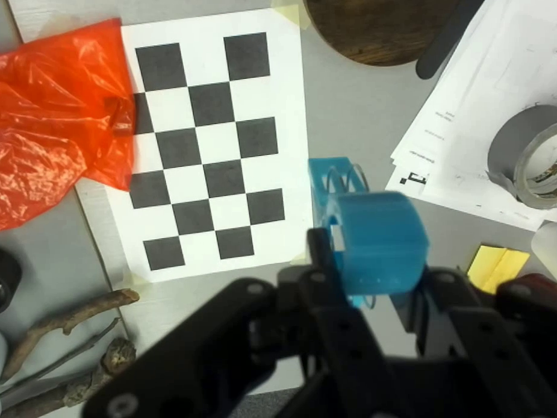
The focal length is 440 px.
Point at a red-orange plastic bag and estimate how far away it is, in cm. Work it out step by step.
Position in the image: (17, 118)
Endpoints: (0, 55), (35, 215)
Apparent span = √((35 − 0)² + (215 − 55)²) = 164 px
Real span ≈ 15.0 cm
Distance = focal length × real span / apparent span = 440 × 15.0 / 164 = 40.2 cm
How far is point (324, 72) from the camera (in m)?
0.429
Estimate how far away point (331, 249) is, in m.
0.149
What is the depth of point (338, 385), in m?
0.079
